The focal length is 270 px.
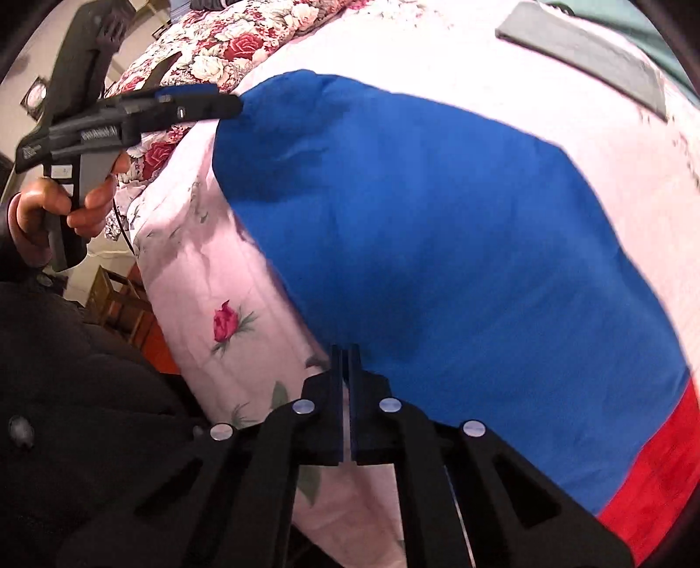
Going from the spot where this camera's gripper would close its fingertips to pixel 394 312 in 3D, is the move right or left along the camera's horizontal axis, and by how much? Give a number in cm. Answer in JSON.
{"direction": "right", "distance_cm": 2.3}

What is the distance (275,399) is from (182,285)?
0.138m

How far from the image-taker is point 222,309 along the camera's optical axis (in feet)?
0.595

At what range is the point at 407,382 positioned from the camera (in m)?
0.121

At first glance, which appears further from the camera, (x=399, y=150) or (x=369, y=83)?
(x=369, y=83)

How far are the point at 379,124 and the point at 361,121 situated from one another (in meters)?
0.016

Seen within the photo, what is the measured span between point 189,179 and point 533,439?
39.4cm

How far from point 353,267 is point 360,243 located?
14 mm

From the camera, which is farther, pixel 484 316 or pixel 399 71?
pixel 399 71

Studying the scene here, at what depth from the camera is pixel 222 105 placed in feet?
0.390

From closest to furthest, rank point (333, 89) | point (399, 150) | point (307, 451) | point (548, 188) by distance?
point (307, 451) → point (548, 188) → point (399, 150) → point (333, 89)

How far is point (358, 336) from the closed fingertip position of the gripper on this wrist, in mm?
13

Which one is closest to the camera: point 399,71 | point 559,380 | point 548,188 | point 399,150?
point 559,380

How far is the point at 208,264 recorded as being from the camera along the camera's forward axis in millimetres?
202

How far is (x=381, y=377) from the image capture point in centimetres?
9.7

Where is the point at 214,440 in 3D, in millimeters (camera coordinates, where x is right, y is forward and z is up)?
(-38, 61, -44)

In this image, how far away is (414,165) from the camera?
0.152 meters

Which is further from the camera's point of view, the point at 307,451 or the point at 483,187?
the point at 483,187

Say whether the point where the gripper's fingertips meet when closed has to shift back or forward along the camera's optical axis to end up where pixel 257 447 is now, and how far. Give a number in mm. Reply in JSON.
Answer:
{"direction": "back", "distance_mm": 71}

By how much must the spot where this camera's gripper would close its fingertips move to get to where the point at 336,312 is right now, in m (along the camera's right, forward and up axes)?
(-0.006, 0.015, 0.022)

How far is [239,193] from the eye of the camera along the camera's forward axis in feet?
0.624

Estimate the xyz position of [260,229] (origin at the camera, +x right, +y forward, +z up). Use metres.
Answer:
(-0.060, 0.178, 0.039)

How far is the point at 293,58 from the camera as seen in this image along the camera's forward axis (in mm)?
314

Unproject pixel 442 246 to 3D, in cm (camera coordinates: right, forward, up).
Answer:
(5.0, 13.3, 2.0)

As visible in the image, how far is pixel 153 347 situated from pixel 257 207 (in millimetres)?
1621

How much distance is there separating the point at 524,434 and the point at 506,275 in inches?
3.16

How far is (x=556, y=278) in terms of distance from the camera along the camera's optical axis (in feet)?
0.345
